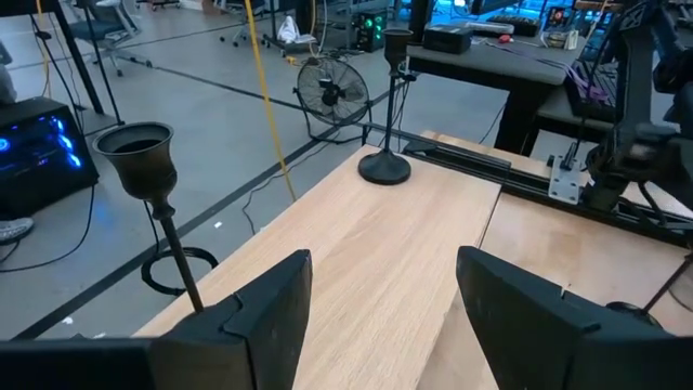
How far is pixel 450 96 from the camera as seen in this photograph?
10.497 feet

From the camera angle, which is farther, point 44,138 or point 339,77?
point 339,77

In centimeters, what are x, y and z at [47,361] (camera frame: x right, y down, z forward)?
(-3.1, 1.7, 3.6)

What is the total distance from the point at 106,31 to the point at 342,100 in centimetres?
256.8

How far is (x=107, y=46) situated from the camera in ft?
11.24

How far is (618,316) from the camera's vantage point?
0.208ft

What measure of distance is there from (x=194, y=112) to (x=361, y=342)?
2.98 meters

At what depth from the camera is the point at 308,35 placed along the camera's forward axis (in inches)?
167.67

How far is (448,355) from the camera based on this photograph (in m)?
0.41

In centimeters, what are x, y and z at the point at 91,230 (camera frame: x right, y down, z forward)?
(-125.9, 15.4, 169.3)

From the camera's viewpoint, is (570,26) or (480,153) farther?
(570,26)

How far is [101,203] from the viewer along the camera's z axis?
186.3 cm

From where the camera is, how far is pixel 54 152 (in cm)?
180.2

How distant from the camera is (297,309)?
0.285 feet

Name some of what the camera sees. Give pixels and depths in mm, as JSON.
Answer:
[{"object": "floor fan", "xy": [330, 87], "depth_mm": 2449}]

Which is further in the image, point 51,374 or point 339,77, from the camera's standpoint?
point 339,77

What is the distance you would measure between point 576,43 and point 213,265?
1.51m

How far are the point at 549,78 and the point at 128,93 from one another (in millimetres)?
3364
